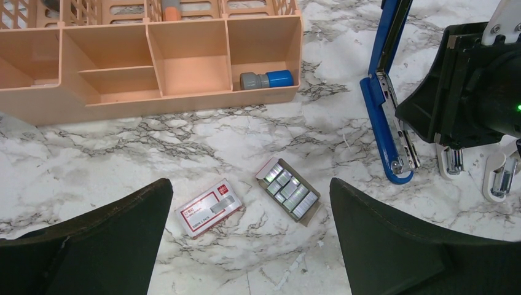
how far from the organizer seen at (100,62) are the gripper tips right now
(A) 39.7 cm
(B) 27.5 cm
B

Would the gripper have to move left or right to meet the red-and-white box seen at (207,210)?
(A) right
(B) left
B

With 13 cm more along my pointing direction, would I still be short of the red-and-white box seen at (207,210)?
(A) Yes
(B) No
B

